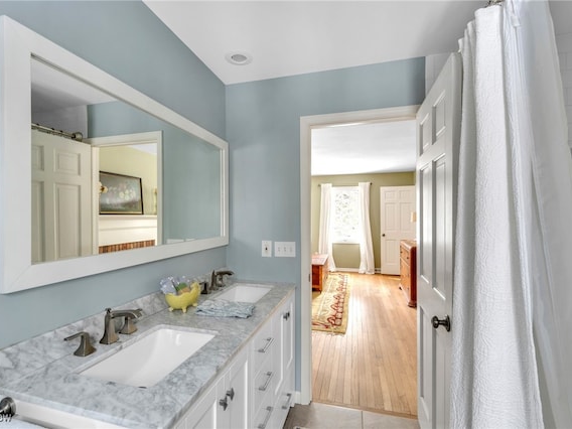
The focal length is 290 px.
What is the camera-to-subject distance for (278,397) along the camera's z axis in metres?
1.70

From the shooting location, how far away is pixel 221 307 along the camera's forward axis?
4.70ft

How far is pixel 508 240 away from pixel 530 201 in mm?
152

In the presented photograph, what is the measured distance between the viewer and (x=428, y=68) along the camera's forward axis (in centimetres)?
189

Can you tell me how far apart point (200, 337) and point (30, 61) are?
1149mm

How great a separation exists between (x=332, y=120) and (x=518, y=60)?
3.77 ft

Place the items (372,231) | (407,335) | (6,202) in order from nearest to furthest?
1. (6,202)
2. (407,335)
3. (372,231)

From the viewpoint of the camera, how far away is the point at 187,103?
5.88 ft

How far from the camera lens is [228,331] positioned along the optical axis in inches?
48.1

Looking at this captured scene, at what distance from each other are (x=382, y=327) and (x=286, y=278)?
82.0 inches

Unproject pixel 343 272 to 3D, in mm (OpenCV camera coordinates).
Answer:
(1386, 1398, 7097)

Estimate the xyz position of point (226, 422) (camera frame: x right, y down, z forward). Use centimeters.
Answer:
(-21, 74, 104)

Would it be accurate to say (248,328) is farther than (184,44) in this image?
No

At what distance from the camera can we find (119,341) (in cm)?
111

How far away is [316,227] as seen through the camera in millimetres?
7373

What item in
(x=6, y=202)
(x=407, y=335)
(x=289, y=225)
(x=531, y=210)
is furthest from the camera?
(x=407, y=335)

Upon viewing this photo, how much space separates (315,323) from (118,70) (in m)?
3.30

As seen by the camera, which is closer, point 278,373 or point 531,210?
point 531,210

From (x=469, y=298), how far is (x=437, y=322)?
31 centimetres

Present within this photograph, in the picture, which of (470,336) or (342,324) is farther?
(342,324)

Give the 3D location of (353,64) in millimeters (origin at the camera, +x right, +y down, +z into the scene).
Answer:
(461, -1020, 2011)

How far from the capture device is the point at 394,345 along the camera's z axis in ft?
10.2

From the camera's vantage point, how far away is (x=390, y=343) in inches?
125
